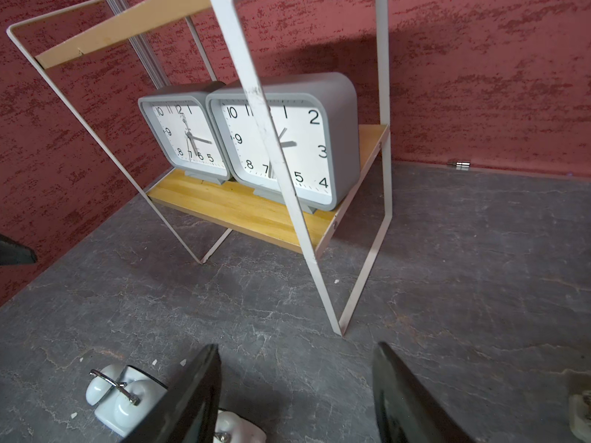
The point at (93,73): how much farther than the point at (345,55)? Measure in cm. I'd say 17.6 centimeters.
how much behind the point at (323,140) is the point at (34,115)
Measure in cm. The point at (34,115) is 36.6 centimeters farther back.
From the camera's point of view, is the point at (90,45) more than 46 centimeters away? nope
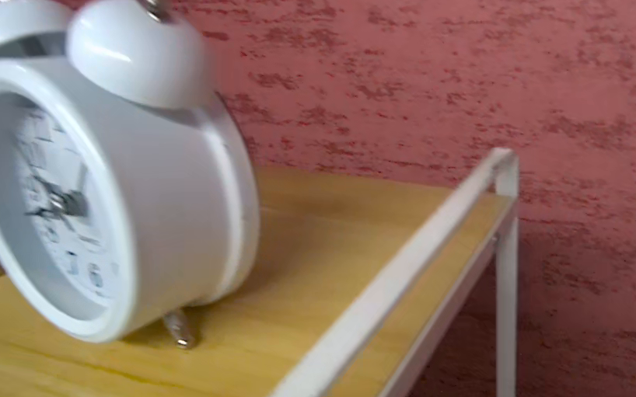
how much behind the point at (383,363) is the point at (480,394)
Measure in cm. The point at (480,394) is 39.5 centimeters farther back.
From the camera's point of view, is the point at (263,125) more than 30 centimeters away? yep
